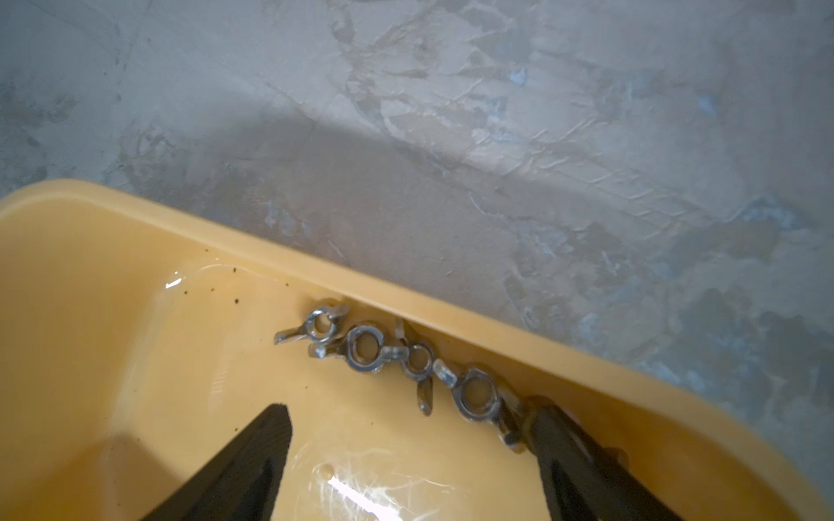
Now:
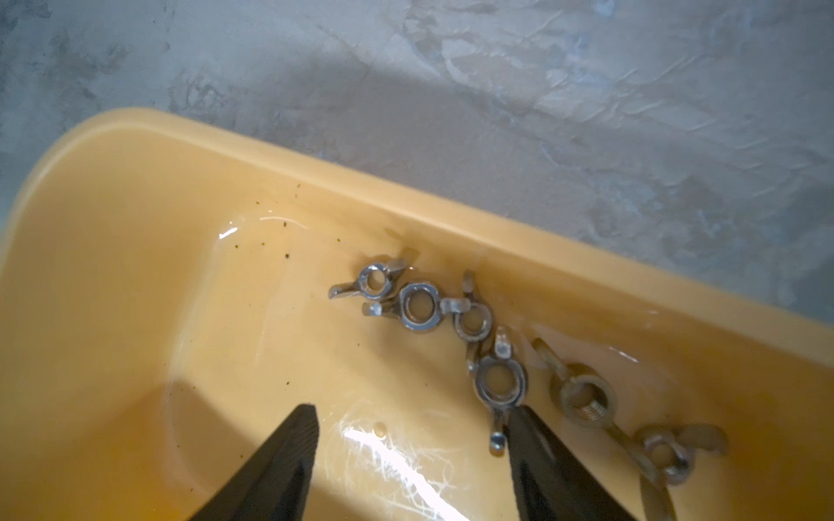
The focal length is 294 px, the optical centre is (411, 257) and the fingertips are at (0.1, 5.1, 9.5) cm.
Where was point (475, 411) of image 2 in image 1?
[418, 446]
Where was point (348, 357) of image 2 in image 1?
[296, 400]
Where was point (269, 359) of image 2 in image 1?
[218, 405]
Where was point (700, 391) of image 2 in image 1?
[608, 416]
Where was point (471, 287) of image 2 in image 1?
[403, 334]
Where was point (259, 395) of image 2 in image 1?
[206, 444]
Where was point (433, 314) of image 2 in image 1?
[378, 356]
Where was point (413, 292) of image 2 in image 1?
[360, 334]
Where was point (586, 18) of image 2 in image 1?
[503, 85]
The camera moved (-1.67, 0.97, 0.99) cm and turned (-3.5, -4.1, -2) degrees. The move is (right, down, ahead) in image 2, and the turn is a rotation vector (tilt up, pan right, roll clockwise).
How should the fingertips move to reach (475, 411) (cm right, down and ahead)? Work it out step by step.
Same point in image 1: (418, 446)
Lens distortion: small
With the camera's turn undone = (418, 446) rotated by (3.5, 4.1, 2) degrees = (432, 423)
Shift in x = 432 - 475 = -43 px
Pixels from centre = 432 - 411 = 21 px
Depth = (focal length * move right - pixels from centre * move ahead) / shift = (294 * (-1.67) - 21 * 0.99) / (-43) = (-490.98 - 20.79) / (-43) = -511.77 / (-43) = 11.9 cm
Right of the camera: about 2.6 cm
Down from the camera: about 5.8 cm
From the fingertips = (right, down, depth) - fingertips = (2.6, 5.8, 11.9) - (0.1, 5.1, 9.5) = (2.5, 0.7, 2.4) cm
Between the fingers? no
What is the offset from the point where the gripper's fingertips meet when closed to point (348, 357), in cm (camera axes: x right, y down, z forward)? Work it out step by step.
Same point in image 1: (296, 400)
Lens distortion: small
With the camera's turn undone = (296, 400) rotated by (3.5, 4.1, 2) degrees = (318, 372)
Shift in x = 318 - 348 = -30 px
Pixels from centre = 318 - 411 = -93 px
Depth = (focal length * move right - pixels from centre * move ahead) / shift = (294 * (-1.67) - (-93) * 0.99) / (-30) = (-490.98 - (-92.07)) / (-30) = -398.91 / (-30) = 13.3 cm
Right of the camera: about -2.9 cm
Down from the camera: about 4.2 cm
From the fingertips = (right, down, depth) - fingertips = (-2.9, 4.2, 13.3) - (0.1, 5.1, 9.5) = (-3.0, -0.9, 3.8) cm
Between the fingers? no
